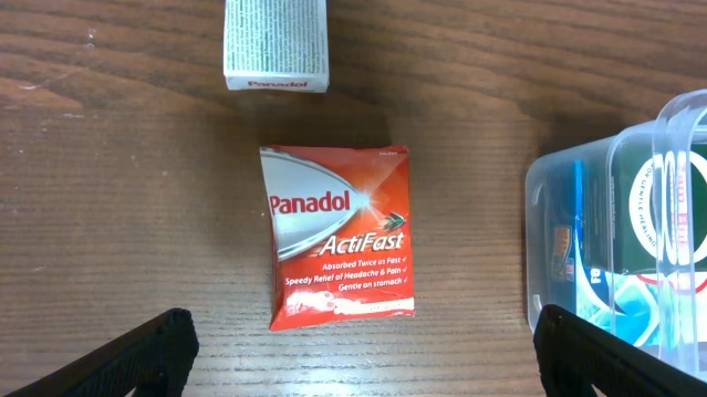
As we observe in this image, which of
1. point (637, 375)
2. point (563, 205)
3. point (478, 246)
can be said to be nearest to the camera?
point (637, 375)

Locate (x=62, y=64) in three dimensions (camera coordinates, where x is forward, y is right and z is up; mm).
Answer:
(177, -144, 66)

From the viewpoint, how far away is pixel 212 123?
18.8cm

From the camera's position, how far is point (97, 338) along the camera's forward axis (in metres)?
0.176

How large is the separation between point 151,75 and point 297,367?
17.0 centimetres

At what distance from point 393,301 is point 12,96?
0.680 feet

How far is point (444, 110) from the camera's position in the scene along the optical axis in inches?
8.20

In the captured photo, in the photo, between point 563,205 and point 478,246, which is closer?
point 563,205

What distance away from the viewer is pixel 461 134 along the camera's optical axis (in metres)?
0.209

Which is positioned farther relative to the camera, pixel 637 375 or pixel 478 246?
pixel 478 246

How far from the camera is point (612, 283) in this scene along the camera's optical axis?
18.6 centimetres

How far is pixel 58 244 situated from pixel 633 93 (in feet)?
1.125

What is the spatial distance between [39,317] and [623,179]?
11.13 inches

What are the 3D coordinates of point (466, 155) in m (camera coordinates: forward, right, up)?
(0.210, 0.066, 0.025)

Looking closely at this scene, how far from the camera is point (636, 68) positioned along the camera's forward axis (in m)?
0.230

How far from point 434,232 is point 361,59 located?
106mm

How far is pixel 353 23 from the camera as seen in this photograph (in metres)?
0.201

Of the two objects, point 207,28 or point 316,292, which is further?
point 207,28

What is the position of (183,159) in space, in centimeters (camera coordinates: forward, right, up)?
(18.5, -8.8, 2.0)

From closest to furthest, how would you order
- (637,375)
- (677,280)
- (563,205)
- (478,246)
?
(637,375)
(677,280)
(563,205)
(478,246)

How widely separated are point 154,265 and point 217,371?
0.206ft

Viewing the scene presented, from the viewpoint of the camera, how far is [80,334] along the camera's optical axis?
0.175 m

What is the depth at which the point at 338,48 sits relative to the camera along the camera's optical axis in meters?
0.200
